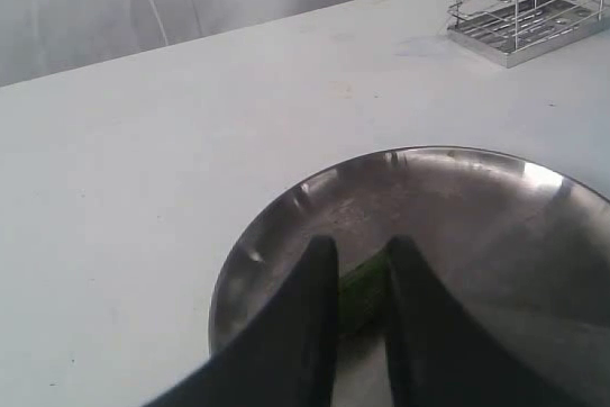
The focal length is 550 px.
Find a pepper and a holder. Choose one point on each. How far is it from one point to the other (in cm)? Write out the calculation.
Pepper: pixel (364, 291), depth: about 30.9 cm
Holder: pixel (529, 7), depth: about 67.3 cm
Gap in the image plane: about 31.5 cm
Depth gap = 67.3 - 30.9 = 36.4 cm
Total distance = sqrt(gap in the image plane^2 + depth gap^2) = sqrt(31.5^2 + 36.4^2) = 48.1 cm
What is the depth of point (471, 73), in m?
0.548
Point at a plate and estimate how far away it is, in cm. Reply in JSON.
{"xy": [557, 254], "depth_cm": 33.3}
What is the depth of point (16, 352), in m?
0.309
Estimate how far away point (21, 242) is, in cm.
39.3
